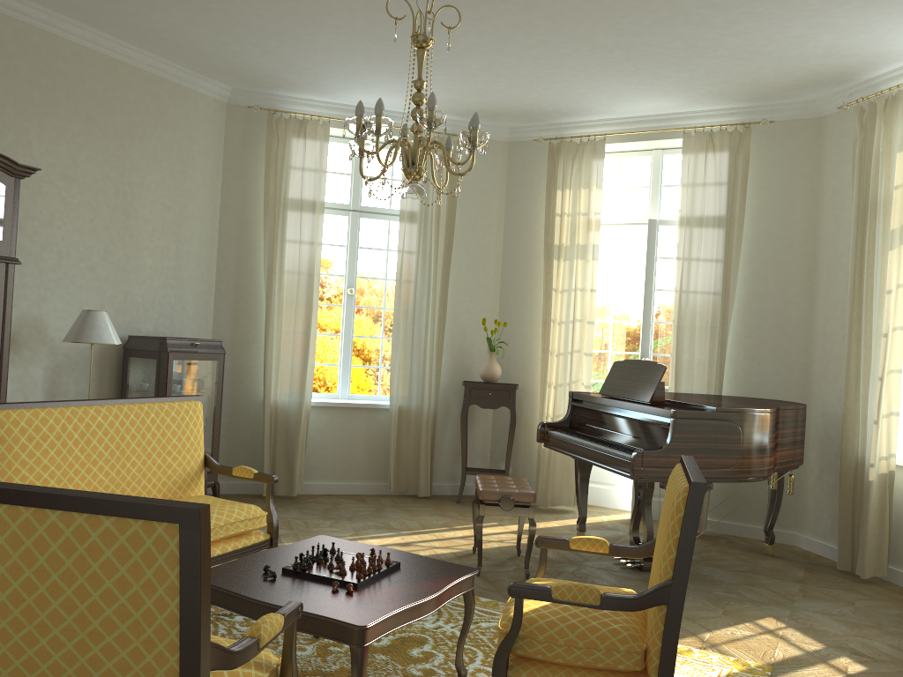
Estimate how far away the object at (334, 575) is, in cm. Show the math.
Edges: (282, 572), (399, 569)
Actual size ≈ 49.5 cm
Apparent size = √((399 − 282)² + (572 − 569)²) = 117 px
Focal length ≈ 780 px
Distance from the camera = focal length × actual size ÷ apparent size = 780 × 49.5 ÷ 117 = 330.0 cm
